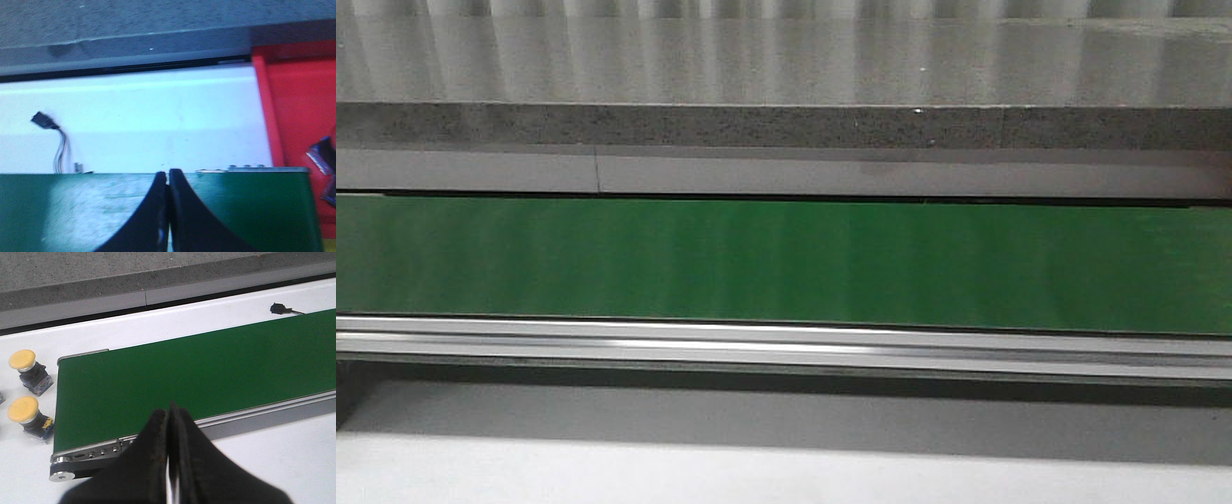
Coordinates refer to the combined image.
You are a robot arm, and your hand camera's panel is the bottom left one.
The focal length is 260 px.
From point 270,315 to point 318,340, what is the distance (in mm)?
164

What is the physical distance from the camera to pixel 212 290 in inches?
22.71

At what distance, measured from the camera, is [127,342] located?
1.675ft

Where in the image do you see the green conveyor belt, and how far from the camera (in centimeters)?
(199, 372), 37.0 centimeters

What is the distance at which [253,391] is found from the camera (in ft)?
1.134

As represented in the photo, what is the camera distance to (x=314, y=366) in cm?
36.6

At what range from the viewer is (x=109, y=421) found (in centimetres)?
32.7

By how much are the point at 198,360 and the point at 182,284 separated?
22.7cm

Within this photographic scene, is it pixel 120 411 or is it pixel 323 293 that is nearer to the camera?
pixel 120 411

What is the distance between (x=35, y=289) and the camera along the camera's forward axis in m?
0.478

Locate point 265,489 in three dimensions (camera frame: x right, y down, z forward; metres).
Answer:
(0.023, 0.029, 0.061)

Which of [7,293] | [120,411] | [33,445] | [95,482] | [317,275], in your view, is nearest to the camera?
[95,482]

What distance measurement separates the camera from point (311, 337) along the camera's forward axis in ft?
1.320

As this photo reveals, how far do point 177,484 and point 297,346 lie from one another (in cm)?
35.6

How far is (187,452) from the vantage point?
0.078 m

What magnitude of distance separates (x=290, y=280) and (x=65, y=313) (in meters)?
0.511

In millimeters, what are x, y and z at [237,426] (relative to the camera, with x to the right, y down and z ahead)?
(97, 85, 363)

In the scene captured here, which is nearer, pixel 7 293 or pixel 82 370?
pixel 82 370
